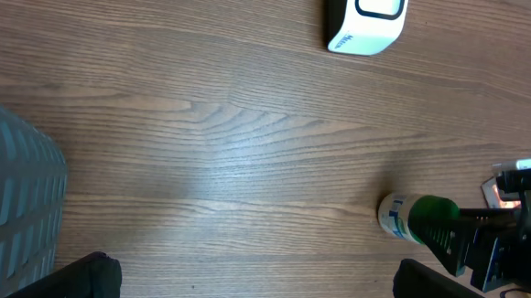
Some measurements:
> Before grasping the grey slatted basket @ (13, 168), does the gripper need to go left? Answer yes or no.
yes
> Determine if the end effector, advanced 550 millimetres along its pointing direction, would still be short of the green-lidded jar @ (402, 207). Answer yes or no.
no
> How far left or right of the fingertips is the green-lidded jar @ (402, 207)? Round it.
For the green-lidded jar @ (402, 207): 20 centimetres to the right.
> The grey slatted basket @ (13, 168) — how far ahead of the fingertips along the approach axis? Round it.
Approx. 8 centimetres.
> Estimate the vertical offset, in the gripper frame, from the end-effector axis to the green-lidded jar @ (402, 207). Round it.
The up/down offset of the green-lidded jar @ (402, 207) from the tool axis, in the tool frame, is 16 centimetres down.
